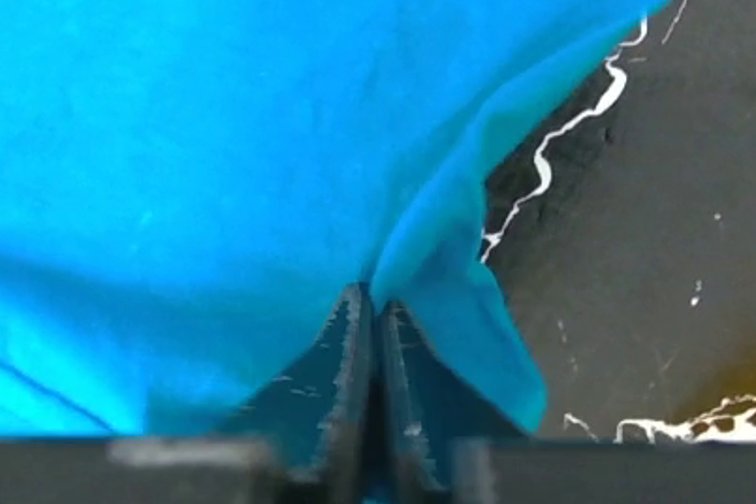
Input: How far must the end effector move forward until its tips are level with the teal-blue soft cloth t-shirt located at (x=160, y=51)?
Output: Roughly 34 mm.
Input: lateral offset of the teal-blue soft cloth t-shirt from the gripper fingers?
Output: 41 mm to the left.
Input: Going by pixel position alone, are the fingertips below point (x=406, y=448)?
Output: No.
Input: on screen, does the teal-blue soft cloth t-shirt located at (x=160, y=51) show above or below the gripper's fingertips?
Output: Above.
